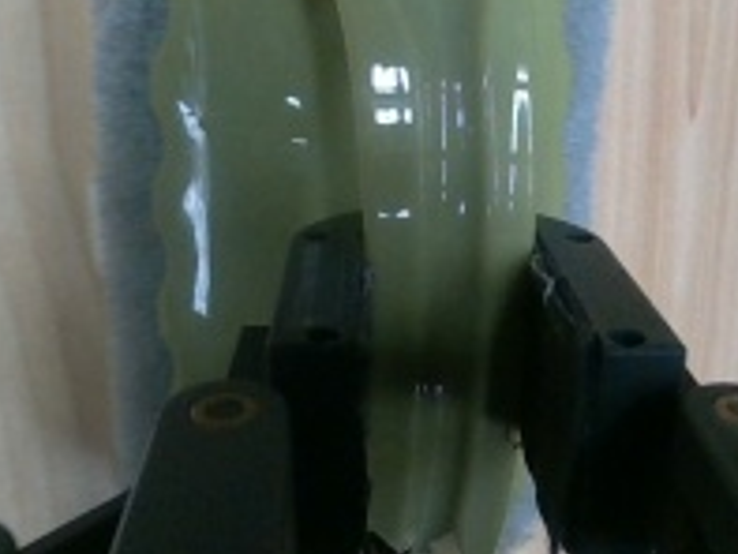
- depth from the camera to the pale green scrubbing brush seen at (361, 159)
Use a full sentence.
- From the lens, the pale green scrubbing brush seen at (361, 159) is about 0.091 m away.
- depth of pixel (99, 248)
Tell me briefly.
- From the lens, pixel (99, 248) is about 0.150 m away.
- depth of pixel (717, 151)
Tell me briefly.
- From the lens, pixel (717, 151) is about 0.240 m away.
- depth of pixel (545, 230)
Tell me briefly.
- From the lens, pixel (545, 230) is about 0.101 m away.
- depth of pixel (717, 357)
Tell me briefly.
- From the lens, pixel (717, 357) is about 0.264 m away.
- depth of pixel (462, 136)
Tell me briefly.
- From the lens, pixel (462, 136) is about 0.090 m away.
